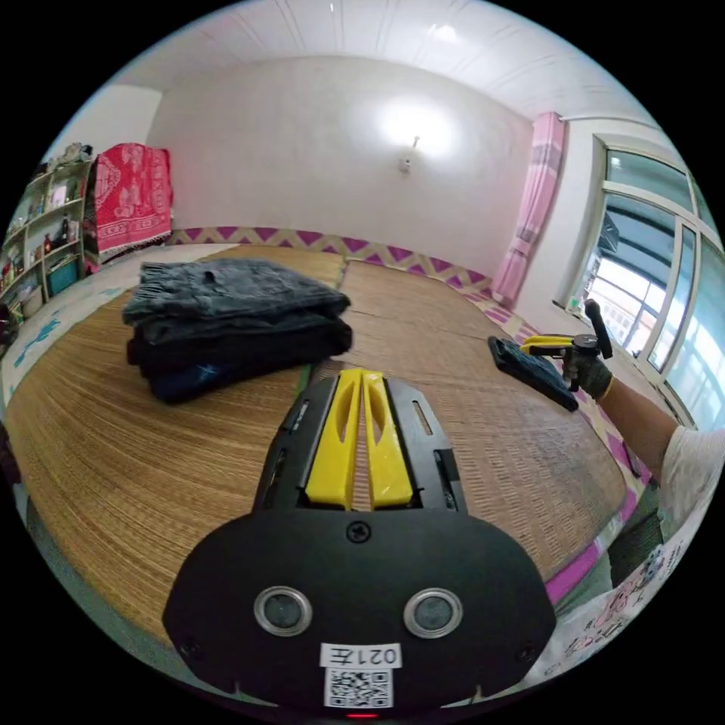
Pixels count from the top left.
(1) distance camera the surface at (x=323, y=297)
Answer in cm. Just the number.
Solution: 37.4
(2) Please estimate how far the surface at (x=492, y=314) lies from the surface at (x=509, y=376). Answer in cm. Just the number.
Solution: 83.0
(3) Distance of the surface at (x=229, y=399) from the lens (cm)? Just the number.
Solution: 30.0
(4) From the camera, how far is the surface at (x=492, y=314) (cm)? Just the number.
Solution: 122.0
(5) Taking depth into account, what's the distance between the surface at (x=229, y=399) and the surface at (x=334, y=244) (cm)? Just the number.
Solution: 167.1
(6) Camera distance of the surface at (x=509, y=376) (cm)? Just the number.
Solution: 58.3
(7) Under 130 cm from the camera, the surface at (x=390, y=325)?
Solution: Yes.
